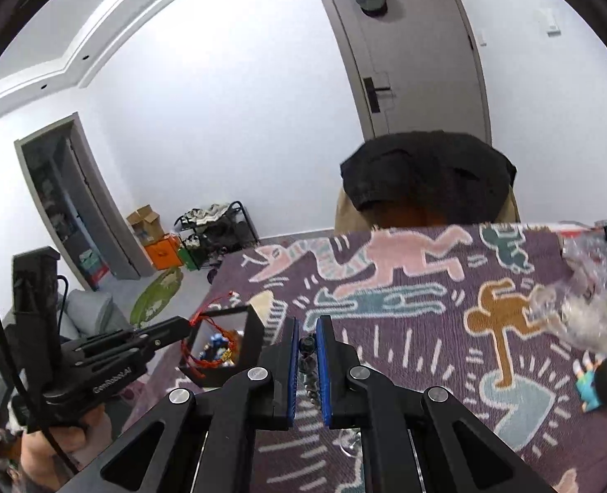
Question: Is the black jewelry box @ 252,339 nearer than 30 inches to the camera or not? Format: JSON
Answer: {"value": true}

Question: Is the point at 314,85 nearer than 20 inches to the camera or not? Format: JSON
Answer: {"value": false}

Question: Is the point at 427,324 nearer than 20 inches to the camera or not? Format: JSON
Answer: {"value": true}

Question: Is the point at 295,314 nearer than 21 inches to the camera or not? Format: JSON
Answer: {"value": true}

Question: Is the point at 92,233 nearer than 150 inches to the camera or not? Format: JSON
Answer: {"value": true}

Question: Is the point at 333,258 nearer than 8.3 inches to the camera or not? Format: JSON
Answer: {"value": false}

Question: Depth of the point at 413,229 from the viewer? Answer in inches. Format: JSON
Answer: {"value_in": 17.9}

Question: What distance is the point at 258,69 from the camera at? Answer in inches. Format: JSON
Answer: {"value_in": 53.9}

